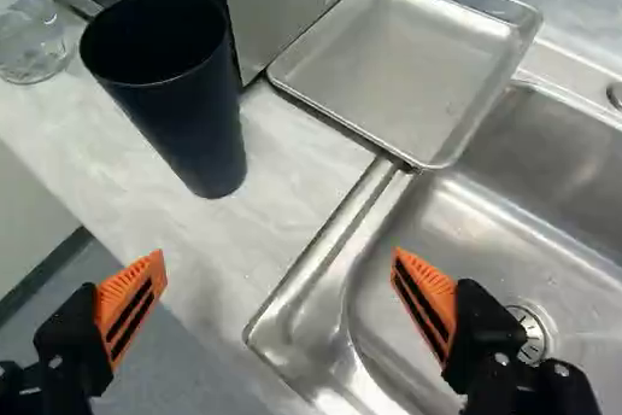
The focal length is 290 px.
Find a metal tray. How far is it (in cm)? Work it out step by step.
Position in the image: (408, 63)
Edges: (334, 6), (495, 99)
Apparent size = √((495 - 334)² + (99 - 6)²) = 186 px
Physical size ≈ 23.7 cm
Depth = focal length × physical size / apparent size = 290 × 23.7 / 186 = 37.0 cm
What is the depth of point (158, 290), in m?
0.175
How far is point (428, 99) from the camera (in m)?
0.347
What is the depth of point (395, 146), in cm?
31.6
